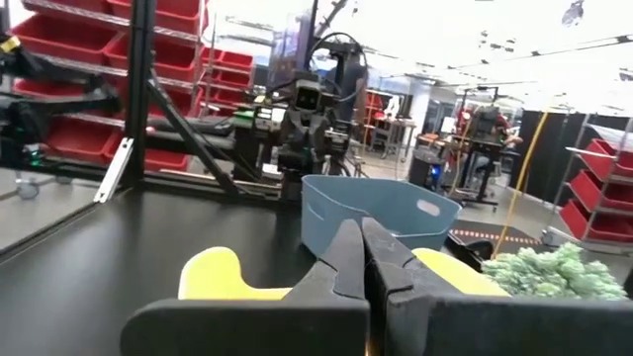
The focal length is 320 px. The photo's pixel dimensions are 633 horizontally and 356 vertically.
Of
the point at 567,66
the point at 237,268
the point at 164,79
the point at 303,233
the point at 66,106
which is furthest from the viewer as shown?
the point at 567,66

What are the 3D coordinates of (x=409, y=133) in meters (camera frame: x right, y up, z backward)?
(1.451, 0.755, -5.192)

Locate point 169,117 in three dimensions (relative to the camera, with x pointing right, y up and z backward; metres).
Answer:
(-0.326, 0.135, -0.693)

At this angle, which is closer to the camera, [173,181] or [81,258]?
[81,258]

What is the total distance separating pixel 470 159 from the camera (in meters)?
4.528

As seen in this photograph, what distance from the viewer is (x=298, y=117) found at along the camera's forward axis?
56.4cm

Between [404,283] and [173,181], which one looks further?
[173,181]

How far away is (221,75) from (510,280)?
13.747 feet

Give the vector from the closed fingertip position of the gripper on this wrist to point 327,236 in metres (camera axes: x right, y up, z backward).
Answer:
(0.001, -0.070, -0.392)

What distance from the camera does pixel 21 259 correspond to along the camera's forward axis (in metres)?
0.398

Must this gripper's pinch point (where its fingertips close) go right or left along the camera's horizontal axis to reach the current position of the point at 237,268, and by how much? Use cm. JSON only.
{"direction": "left", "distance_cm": 8.3}

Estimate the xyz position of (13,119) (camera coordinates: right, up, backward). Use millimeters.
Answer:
(-629, 124, -652)

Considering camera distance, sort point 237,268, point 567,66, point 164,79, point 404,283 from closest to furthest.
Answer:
point 404,283, point 237,268, point 164,79, point 567,66

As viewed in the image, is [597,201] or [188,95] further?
[597,201]

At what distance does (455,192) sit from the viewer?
458.3 centimetres

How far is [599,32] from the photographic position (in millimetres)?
4249

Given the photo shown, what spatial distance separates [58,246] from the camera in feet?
1.444

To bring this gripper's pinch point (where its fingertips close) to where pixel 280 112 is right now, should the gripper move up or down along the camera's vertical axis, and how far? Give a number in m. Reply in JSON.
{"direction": "up", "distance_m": 0.145}

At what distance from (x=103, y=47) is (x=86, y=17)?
185 millimetres

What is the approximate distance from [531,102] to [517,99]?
20.8 centimetres

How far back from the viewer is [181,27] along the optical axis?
79.78 inches

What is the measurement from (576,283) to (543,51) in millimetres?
5502

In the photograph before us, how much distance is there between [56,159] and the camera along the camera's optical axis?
2.402ft

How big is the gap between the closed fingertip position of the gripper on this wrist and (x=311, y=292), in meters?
0.050

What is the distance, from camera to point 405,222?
702 mm

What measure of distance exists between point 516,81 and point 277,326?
5762mm

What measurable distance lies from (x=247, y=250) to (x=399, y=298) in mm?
489
